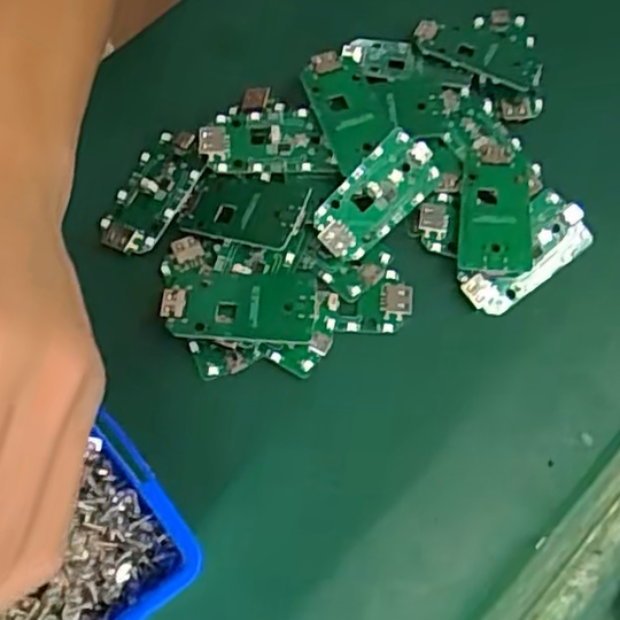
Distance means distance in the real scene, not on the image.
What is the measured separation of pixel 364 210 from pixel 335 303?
0.142ft

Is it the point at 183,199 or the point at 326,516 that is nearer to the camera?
the point at 326,516

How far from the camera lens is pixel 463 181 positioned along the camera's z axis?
0.344 metres

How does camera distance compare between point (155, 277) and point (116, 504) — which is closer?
point (116, 504)

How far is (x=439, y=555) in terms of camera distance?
30.0cm

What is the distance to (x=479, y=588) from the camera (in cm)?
30.0

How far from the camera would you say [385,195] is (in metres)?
0.332

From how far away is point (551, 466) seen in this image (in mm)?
313

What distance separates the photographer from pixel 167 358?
321mm

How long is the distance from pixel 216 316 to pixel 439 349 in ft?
0.313

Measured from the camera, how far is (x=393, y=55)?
364mm

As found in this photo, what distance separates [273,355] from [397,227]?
0.081 meters

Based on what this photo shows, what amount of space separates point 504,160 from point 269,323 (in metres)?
0.135

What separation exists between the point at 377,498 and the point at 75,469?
5.77 inches

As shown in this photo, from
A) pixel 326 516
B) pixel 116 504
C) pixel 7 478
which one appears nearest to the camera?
pixel 7 478

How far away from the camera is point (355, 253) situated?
0.332 metres

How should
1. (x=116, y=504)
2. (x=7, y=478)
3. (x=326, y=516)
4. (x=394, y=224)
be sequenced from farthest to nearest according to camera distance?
(x=394, y=224)
(x=326, y=516)
(x=116, y=504)
(x=7, y=478)

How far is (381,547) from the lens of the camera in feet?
0.982

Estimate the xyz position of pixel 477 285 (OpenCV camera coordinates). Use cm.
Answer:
(7.3, -1.1, 32.8)

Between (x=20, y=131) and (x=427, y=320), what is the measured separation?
182mm

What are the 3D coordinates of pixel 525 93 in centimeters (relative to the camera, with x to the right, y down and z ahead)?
(10.4, -10.5, 35.9)

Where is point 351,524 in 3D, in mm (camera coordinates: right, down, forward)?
(17, 85, 302)

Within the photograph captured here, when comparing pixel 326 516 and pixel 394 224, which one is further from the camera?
pixel 394 224
